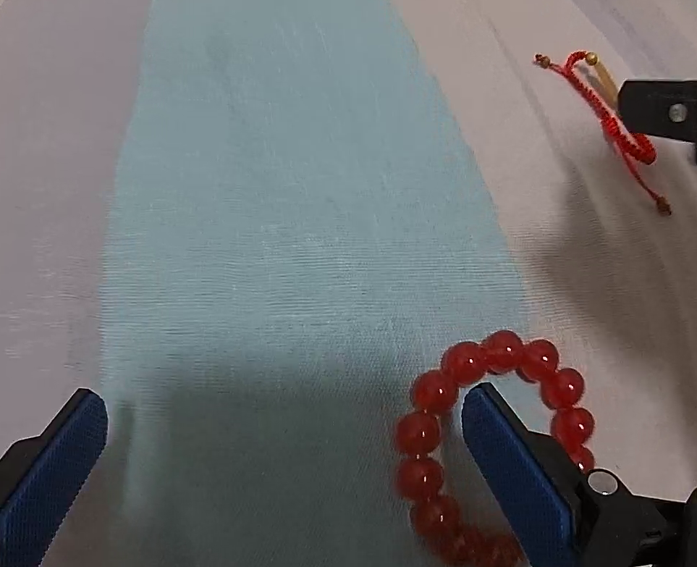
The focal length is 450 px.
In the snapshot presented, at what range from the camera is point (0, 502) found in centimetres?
5.4

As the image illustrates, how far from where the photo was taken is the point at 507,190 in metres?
0.171

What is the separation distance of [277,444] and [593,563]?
0.321ft

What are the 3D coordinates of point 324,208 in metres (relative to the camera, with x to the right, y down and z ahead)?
(-0.008, -0.027, 0.161)

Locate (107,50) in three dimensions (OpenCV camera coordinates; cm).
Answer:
(-12.7, -12.8, 19.2)

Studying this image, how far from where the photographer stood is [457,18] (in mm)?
220

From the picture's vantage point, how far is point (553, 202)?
0.170 metres

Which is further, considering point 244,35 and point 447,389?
point 244,35

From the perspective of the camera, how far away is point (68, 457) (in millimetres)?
81

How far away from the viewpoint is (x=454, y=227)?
0.530 feet

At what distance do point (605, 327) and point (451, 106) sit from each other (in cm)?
11.5

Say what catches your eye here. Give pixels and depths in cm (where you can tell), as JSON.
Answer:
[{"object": "red bead bracelet", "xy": [419, 434]}, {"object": "bed", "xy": [288, 160], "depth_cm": 16.8}]

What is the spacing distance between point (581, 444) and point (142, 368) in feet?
0.485

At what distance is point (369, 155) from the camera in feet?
0.565

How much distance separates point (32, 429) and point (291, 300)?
10.2 centimetres

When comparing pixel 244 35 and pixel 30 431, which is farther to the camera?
pixel 244 35

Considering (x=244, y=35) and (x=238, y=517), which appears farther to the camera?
(x=244, y=35)

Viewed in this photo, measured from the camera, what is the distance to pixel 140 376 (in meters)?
0.131
